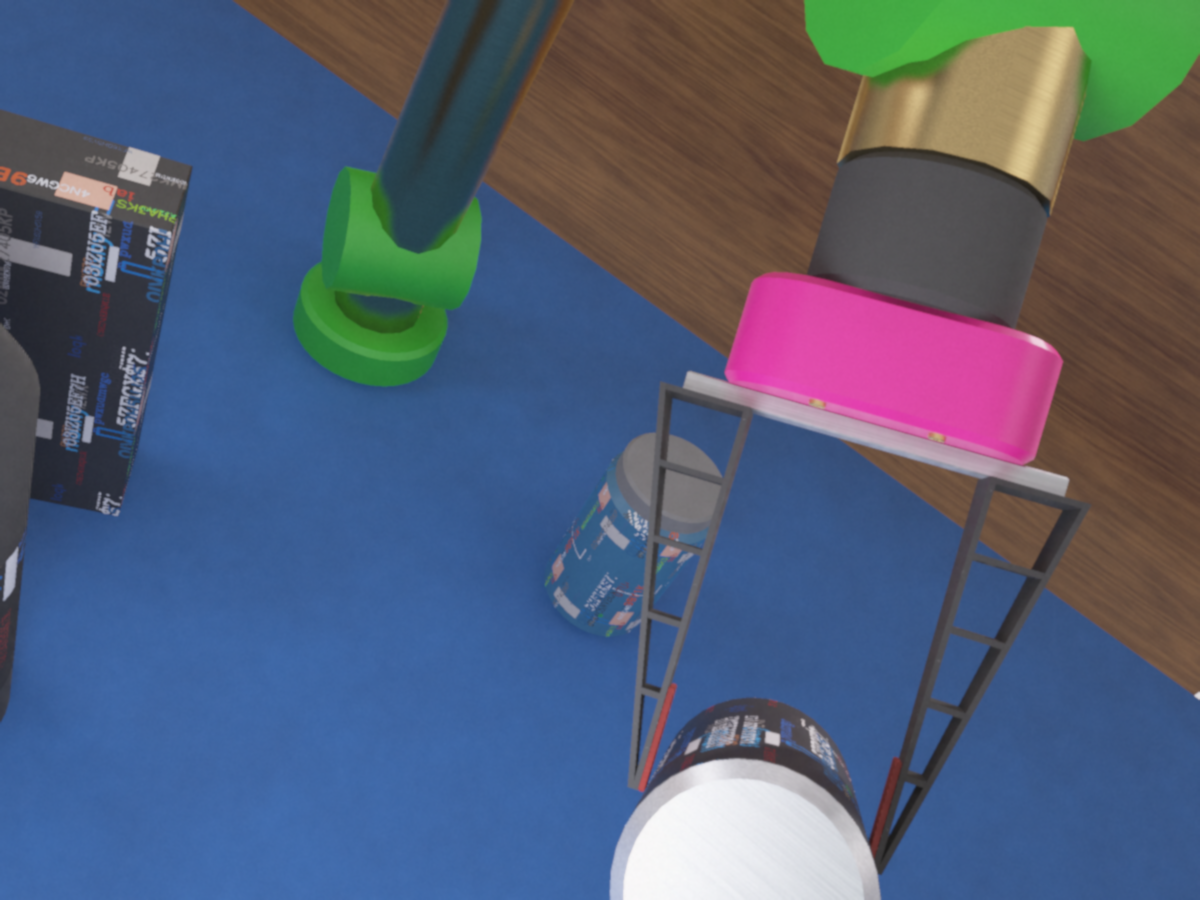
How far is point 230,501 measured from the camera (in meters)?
0.732

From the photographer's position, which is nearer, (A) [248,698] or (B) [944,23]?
(B) [944,23]

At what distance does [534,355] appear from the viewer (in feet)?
3.072

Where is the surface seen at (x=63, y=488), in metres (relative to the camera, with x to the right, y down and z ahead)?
(-0.309, 0.022, 0.672)

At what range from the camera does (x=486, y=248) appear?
1.001 meters

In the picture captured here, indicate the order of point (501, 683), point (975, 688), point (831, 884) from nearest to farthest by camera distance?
point (831, 884) < point (975, 688) < point (501, 683)

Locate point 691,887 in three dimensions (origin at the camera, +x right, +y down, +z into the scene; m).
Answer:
(0.022, 0.107, 0.284)

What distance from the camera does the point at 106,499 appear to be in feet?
2.233

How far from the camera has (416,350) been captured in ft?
2.738

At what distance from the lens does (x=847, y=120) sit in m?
1.002

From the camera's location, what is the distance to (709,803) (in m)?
0.285

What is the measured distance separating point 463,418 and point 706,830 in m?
0.600

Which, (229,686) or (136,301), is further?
(229,686)

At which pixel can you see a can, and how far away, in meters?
(747, 814), 0.284 meters

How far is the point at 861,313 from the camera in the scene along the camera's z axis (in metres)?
0.323

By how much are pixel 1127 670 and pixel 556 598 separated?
52.4 cm

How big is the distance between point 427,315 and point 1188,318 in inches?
24.30

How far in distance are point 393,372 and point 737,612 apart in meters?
0.302
